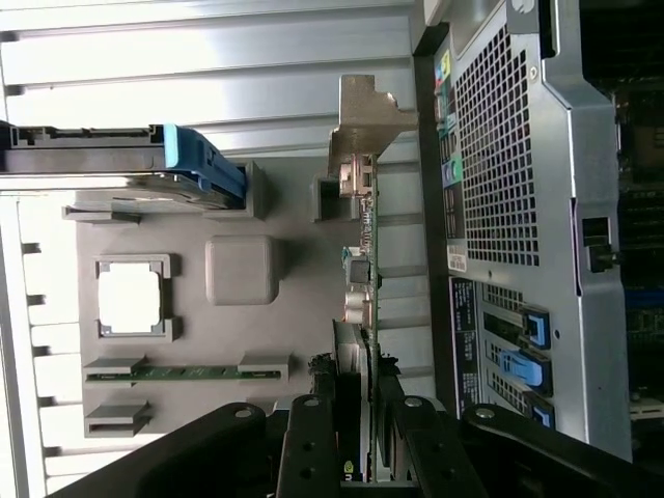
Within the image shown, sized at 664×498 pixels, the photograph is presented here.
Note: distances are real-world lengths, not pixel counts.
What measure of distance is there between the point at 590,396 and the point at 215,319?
0.243 meters

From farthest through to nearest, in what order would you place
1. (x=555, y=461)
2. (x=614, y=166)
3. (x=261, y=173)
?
(x=261, y=173), (x=614, y=166), (x=555, y=461)

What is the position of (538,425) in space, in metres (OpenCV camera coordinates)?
(0.049, 0.041, 0.096)

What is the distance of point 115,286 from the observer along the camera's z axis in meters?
0.290

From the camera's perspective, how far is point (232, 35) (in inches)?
12.12

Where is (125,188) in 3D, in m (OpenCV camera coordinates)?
(-0.084, -0.027, 0.165)

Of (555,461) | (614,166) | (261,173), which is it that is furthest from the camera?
(261,173)

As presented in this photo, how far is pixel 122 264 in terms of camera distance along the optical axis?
0.291m

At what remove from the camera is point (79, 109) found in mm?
311

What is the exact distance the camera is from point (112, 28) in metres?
0.308

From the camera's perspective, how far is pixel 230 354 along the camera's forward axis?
1.014ft

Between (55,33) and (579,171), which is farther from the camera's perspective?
(55,33)

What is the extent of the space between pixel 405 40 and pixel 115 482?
12.77 inches

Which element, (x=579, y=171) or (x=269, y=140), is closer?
(x=579, y=171)

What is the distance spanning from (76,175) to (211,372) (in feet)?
0.581

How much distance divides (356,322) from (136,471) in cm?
9.4

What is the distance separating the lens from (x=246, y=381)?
11.11 inches

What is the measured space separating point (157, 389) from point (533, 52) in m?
0.318

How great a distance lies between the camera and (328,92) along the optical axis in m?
0.309

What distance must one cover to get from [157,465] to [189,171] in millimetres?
120

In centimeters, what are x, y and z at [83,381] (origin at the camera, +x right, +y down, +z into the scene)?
(-17.2, 8.9, 28.1)

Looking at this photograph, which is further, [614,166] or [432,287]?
[432,287]

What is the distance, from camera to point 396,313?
31.6 cm
